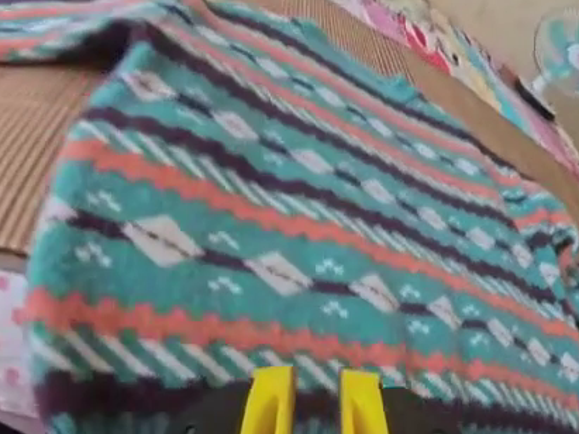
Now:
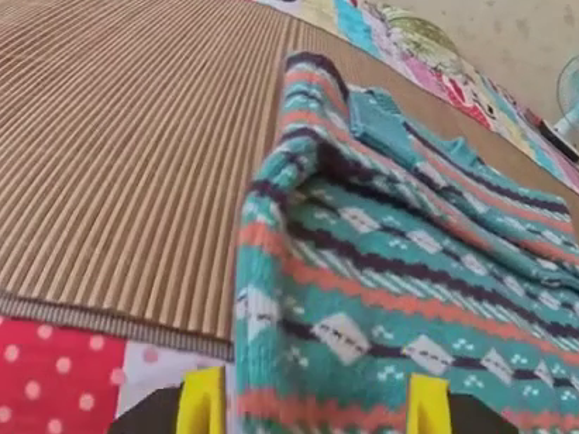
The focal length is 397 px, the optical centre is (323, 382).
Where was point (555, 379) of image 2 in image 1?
[464, 319]
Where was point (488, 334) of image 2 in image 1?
[373, 260]
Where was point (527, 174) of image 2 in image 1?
[484, 120]
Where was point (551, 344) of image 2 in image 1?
[470, 283]
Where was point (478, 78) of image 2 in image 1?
[449, 28]
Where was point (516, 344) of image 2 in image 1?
[409, 275]
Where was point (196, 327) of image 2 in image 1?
[4, 243]
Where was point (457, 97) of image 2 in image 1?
[417, 43]
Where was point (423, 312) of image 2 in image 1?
[280, 227]
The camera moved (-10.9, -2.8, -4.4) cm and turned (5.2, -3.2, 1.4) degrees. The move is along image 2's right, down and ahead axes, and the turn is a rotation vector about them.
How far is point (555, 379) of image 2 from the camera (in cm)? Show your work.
In image 1: (464, 319)
Lens distortion: too large to triangulate
Depth ≈ 40.4 cm
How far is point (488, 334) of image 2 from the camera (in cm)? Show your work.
In image 1: (373, 260)
Lens distortion: too large to triangulate
Depth ≈ 37.5 cm
